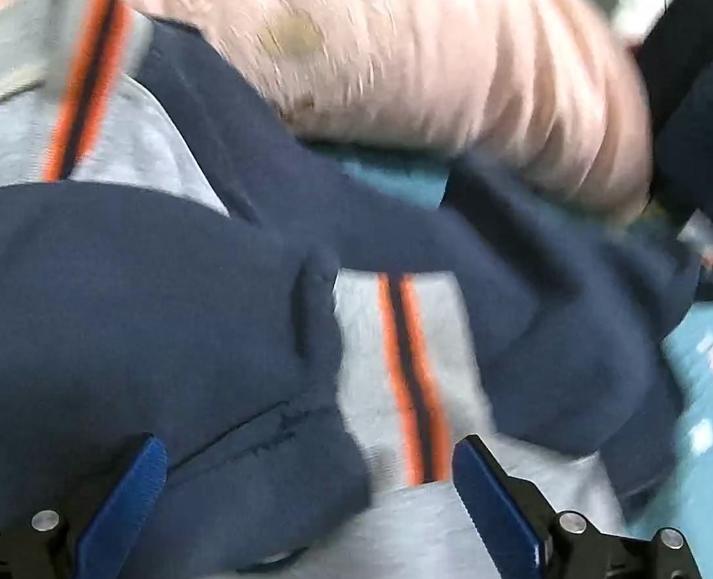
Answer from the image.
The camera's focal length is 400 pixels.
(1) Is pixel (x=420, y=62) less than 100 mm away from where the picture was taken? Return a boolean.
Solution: false
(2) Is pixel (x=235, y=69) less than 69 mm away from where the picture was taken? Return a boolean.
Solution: false
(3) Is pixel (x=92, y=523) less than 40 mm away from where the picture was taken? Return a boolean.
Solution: false
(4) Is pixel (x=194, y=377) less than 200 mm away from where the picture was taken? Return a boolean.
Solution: true
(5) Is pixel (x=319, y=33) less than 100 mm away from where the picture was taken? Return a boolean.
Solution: false
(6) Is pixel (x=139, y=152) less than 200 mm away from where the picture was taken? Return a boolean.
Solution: true
